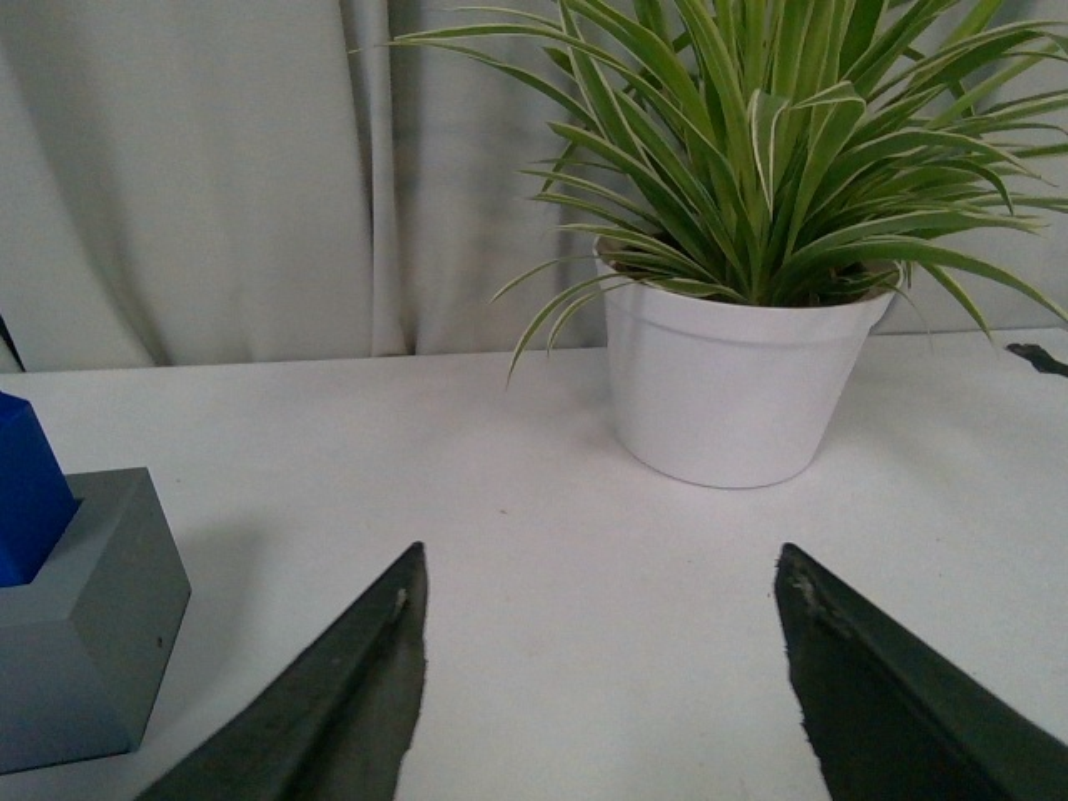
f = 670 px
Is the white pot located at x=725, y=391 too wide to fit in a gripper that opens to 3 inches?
Yes.
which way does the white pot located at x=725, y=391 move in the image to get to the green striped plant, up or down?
Up.
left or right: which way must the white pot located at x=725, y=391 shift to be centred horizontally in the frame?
Left.
